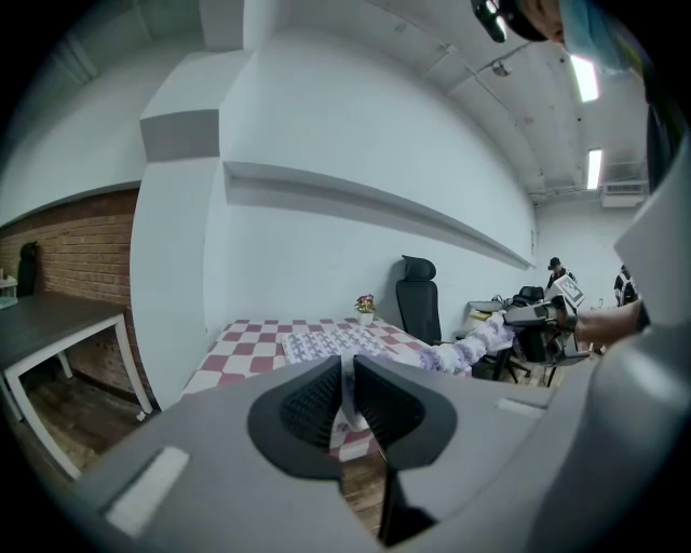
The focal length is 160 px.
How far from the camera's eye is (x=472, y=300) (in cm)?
144.0

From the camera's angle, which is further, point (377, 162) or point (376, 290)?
point (376, 290)

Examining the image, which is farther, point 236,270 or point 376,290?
point 376,290

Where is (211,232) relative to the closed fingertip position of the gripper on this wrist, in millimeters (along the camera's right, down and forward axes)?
(-567, -233, 447)

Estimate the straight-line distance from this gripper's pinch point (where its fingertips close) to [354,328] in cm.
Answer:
67.7

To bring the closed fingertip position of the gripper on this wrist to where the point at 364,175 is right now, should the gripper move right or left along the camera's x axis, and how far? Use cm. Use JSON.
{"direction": "right", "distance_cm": 9.4}

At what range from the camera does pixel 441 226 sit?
1223 mm

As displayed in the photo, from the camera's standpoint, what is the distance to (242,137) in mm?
539

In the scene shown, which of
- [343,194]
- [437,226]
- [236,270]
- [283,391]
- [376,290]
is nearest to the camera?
[283,391]

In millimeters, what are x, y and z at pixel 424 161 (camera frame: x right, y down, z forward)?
(544, -778, 909)

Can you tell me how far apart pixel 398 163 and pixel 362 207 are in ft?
1.164

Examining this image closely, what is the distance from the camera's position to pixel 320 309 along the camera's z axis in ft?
2.956

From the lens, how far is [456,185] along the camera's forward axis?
3.427 feet

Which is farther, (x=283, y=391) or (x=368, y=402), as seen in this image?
(x=368, y=402)

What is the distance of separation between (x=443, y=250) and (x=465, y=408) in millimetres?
1464

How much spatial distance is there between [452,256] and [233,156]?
1692 millimetres

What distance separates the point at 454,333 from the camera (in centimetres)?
141.0

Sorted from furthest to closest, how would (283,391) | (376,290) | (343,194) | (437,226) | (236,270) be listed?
(437,226), (376,290), (343,194), (236,270), (283,391)

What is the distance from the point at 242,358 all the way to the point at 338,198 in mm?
891

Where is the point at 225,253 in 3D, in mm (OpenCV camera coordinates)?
(-597, -112, 703)

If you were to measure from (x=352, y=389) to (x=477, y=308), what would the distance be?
178.3 cm

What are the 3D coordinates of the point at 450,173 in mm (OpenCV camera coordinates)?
(825, -799, 1014)

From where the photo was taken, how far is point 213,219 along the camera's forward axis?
0.557m

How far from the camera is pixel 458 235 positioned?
132.3 cm

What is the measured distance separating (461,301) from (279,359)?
65.90 inches

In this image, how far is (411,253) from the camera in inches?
44.00

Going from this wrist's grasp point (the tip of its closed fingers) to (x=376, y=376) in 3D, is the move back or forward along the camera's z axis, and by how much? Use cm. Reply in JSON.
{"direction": "back", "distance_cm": 2.7}
